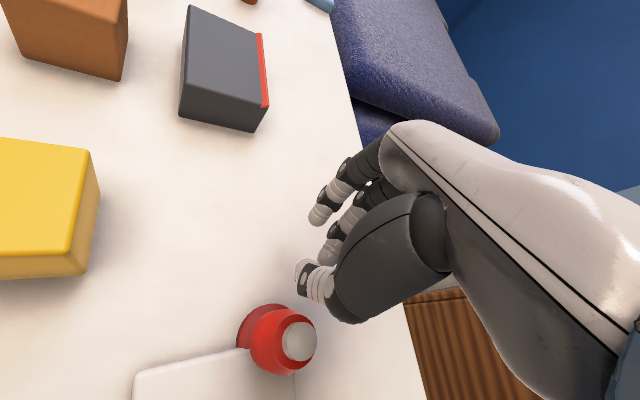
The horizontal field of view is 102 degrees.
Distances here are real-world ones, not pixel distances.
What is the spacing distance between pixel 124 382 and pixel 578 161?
2.20 m

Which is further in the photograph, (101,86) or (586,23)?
(586,23)

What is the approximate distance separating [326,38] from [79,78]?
0.49 m

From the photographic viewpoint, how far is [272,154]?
385 millimetres

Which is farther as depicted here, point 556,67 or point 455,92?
point 556,67

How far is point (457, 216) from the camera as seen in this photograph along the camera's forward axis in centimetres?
8.6

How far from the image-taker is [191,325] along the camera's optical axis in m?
0.25

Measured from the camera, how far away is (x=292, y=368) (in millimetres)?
222

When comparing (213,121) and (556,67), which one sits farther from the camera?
(556,67)

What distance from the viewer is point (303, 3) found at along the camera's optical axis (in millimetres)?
616

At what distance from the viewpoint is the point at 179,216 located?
11.09 inches

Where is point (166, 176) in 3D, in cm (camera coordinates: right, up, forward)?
(-17.3, 2.6, 29.1)

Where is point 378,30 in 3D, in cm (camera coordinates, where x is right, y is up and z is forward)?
(20.6, 59.7, 90.9)

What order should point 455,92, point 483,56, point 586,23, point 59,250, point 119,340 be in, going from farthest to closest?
point 483,56, point 586,23, point 455,92, point 119,340, point 59,250

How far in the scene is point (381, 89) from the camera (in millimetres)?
827

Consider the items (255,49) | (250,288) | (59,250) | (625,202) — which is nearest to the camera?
(625,202)

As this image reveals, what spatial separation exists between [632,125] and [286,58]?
195.7 cm

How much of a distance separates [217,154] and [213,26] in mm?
169

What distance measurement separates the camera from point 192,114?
325mm

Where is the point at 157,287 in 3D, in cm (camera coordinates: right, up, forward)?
(-15.5, -8.3, 24.6)

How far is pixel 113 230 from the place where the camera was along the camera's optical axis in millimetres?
246

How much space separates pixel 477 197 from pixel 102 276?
0.955 ft

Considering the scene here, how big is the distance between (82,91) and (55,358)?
258mm
